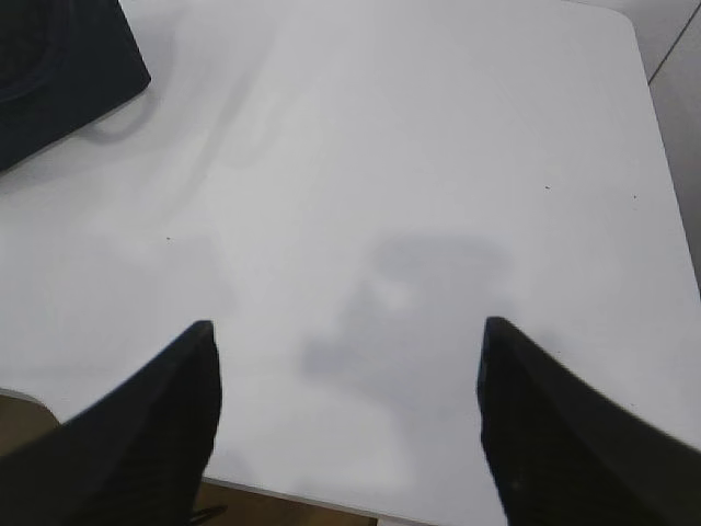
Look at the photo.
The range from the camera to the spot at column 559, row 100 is 542 millimetres.
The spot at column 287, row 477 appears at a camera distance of 317 millimetres.
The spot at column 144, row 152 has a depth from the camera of 451 millimetres.
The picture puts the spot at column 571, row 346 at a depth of 384 millimetres.
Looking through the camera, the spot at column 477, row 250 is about 425 millimetres away.
